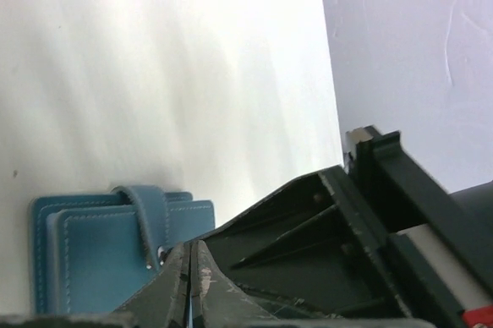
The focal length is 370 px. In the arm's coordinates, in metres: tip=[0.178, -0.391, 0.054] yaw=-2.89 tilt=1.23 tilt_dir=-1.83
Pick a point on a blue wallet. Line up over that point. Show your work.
Blue wallet: pixel (103, 236)
Where the gripper would land: (190, 249)
Gap right in the picture ≈ -0.021 m
Gap up in the picture ≈ 0.005 m
Picture right, in the arm's axes = (cos(yaw), sin(yaw)) = (cos(-2.89), sin(-2.89)) = (-0.969, -0.249)
Picture up, in the arm's axes = (-sin(yaw), cos(yaw)) = (0.249, -0.969)
Move = gap right · picture right + gap up · picture up = -0.021 · (-0.969, -0.249) + 0.005 · (0.249, -0.969) = (0.022, 0.000) m
New position = tip + move = (0.178, -0.391) + (0.022, 0.000) = (0.200, -0.391) m
Length of the move = √(0.022² + 0.000²) = 0.022 m
Lined up before the move (within 0.02 m)? 0.022 ≥ 0.02, so no
